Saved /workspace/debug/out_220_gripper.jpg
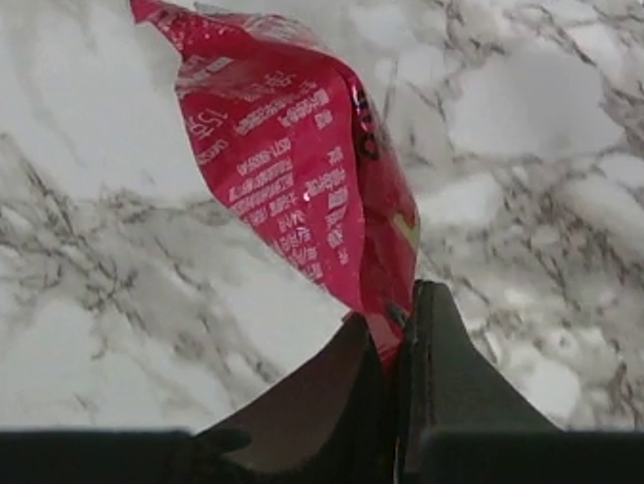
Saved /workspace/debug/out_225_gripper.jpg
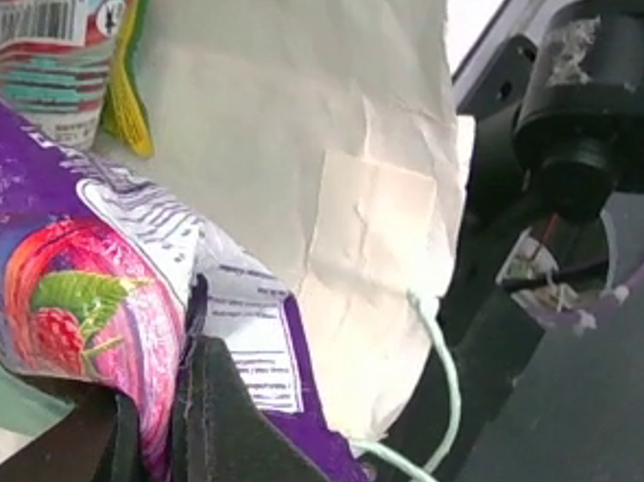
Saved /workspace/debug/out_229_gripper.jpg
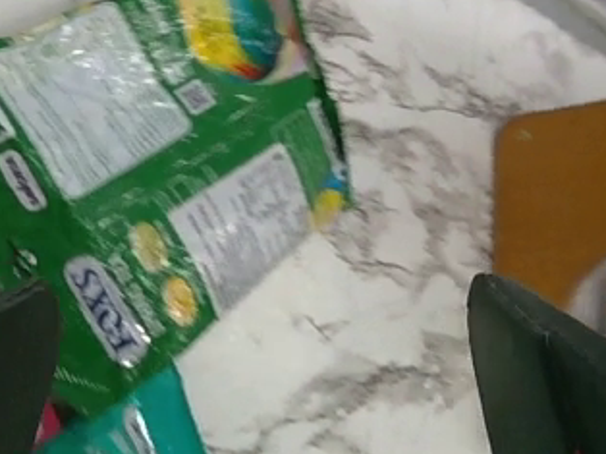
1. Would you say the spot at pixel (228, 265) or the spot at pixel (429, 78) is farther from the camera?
The spot at pixel (429, 78).
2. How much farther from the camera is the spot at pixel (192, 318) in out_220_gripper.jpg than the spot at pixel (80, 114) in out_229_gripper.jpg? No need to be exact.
6 cm.
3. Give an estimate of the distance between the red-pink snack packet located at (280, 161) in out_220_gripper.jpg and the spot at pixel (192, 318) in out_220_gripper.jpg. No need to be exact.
21 cm.
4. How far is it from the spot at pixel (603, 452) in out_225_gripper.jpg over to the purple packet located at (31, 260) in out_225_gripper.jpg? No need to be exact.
45 cm.
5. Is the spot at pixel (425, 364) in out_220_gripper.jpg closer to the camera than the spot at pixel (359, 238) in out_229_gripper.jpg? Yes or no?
Yes.
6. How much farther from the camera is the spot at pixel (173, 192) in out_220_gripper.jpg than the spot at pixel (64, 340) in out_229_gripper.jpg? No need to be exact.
5 cm.
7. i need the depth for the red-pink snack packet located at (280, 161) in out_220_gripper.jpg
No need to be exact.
13 cm.
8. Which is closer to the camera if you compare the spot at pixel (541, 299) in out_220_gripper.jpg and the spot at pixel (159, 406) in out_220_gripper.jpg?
The spot at pixel (541, 299) in out_220_gripper.jpg.
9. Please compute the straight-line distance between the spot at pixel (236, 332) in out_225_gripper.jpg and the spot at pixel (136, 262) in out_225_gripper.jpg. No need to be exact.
4 cm.
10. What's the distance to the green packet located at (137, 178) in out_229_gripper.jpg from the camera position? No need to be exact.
27 cm.
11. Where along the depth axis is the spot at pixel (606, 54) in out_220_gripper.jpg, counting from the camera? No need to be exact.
22 cm.
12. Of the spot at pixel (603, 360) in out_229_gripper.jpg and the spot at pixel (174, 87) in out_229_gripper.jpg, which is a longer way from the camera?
The spot at pixel (174, 87) in out_229_gripper.jpg.
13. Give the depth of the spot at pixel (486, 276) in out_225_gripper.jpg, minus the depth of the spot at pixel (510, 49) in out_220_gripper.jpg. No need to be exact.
25 cm.
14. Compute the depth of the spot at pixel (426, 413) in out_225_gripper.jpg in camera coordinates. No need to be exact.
45 cm.
